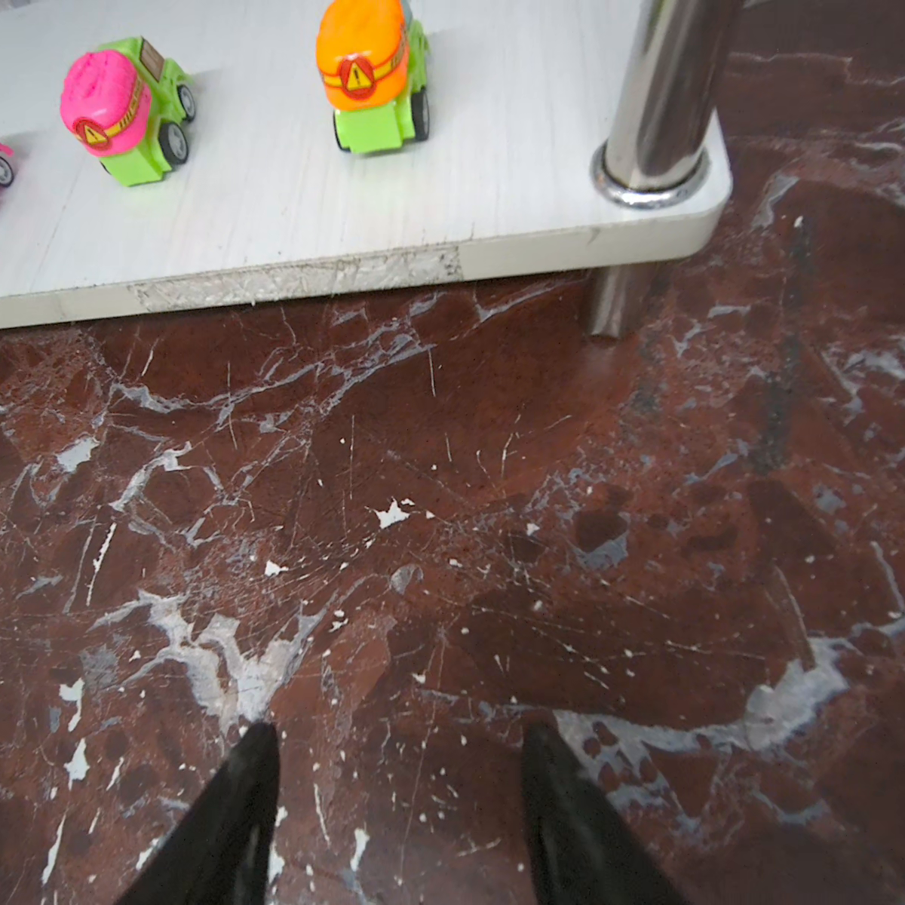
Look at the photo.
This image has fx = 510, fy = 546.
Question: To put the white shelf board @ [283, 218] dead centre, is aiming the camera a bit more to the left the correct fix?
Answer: yes

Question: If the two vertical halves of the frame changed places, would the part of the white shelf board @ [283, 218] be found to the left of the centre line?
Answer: no

